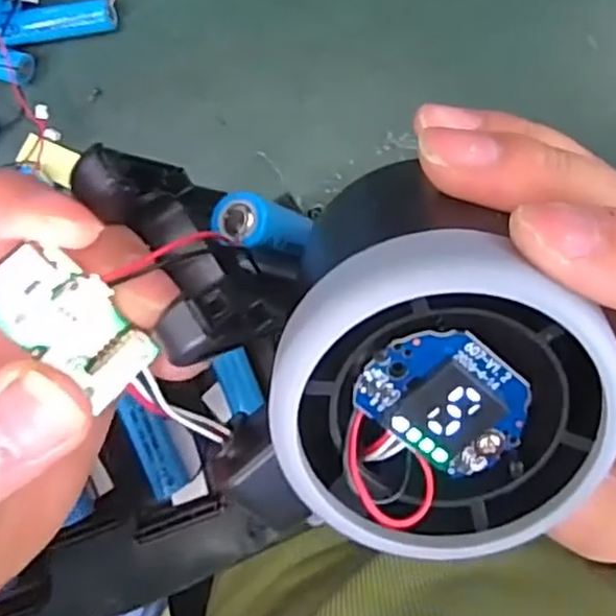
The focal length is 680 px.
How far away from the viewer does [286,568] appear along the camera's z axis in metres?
0.41

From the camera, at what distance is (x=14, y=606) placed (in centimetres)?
32.6

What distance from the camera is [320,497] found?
12.1 centimetres

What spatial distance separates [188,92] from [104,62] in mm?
39

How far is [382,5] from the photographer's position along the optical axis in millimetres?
290

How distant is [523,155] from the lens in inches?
4.38

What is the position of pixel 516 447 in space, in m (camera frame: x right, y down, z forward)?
(0.037, 0.023, 0.122)

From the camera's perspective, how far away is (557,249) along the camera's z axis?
97 millimetres

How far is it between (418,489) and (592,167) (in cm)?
6.4

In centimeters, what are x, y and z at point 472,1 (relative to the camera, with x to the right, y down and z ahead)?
(7.5, -13.9, 28.2)

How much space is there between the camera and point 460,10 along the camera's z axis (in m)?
0.28

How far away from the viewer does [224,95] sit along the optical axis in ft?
1.01

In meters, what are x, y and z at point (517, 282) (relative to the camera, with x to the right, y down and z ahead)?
(0.032, -0.004, 0.101)

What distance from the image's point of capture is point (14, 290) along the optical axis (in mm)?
116
